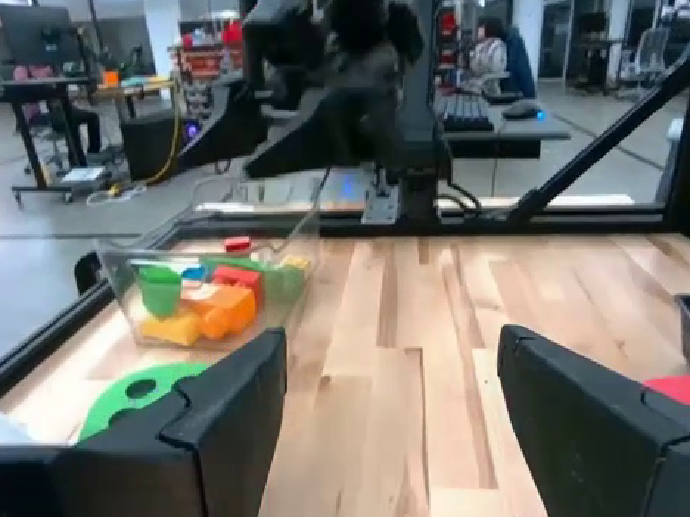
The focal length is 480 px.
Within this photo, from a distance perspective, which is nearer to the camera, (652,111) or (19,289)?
(652,111)

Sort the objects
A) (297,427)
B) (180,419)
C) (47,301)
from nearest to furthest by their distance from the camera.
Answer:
(180,419), (297,427), (47,301)

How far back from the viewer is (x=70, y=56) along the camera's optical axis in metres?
3.684

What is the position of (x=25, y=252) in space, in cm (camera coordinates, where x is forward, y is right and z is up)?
(309.1, -206.3, 3.7)

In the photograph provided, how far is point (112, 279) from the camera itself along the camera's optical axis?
1.453ft

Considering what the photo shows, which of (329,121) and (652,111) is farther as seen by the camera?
(652,111)

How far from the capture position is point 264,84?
1.290 ft

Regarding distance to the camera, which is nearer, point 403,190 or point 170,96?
point 403,190

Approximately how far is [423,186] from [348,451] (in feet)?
1.419

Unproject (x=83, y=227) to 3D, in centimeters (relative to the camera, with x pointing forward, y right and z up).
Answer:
(346.4, -189.2, 22.3)

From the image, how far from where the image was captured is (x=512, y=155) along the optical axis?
106.3 cm

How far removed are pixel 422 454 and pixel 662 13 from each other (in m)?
6.166

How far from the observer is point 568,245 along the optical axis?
63.0cm

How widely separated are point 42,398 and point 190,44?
5.252 meters

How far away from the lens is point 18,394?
0.413 metres

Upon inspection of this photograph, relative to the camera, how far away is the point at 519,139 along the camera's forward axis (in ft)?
3.431

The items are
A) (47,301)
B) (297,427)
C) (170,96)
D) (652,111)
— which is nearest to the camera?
(297,427)

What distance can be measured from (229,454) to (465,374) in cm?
35.9

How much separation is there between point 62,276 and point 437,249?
2714 millimetres

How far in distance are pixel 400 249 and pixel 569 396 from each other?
580 millimetres

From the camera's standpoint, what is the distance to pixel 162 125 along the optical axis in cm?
427.7

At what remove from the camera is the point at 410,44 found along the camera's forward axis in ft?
1.484

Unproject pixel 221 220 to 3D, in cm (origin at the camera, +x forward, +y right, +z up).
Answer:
(75.3, -19.3, 6.0)
